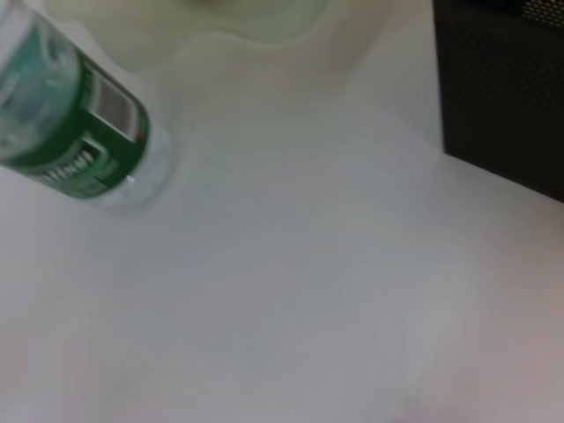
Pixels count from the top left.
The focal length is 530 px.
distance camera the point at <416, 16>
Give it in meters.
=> 0.267 meters.
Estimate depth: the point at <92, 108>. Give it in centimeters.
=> 21.7 centimeters.
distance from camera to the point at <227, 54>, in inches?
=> 11.5 inches.
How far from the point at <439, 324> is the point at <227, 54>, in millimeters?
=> 178 millimeters.
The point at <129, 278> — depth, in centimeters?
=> 26.9 centimeters.
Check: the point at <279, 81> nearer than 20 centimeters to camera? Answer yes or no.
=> No.
